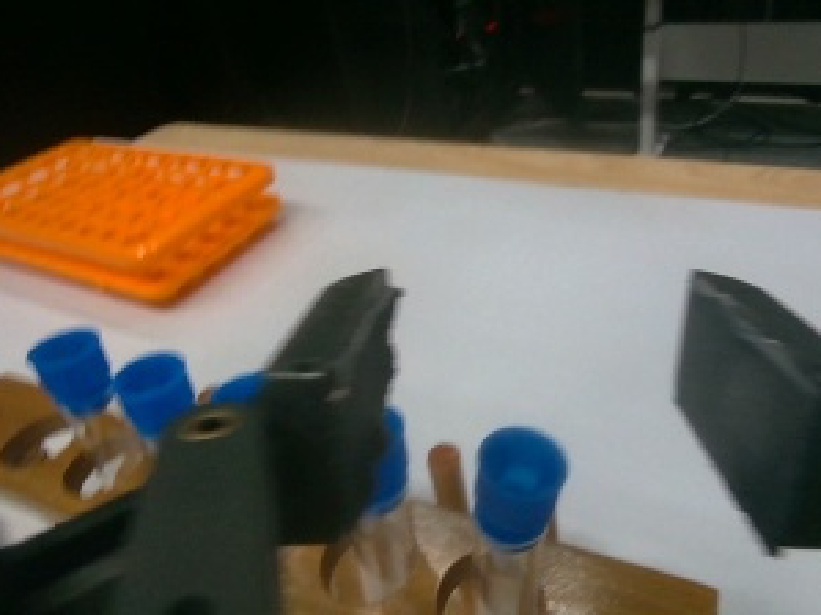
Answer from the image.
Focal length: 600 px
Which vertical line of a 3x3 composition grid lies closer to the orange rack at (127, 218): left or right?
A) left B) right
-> A
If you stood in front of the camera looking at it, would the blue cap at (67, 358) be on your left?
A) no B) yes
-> A
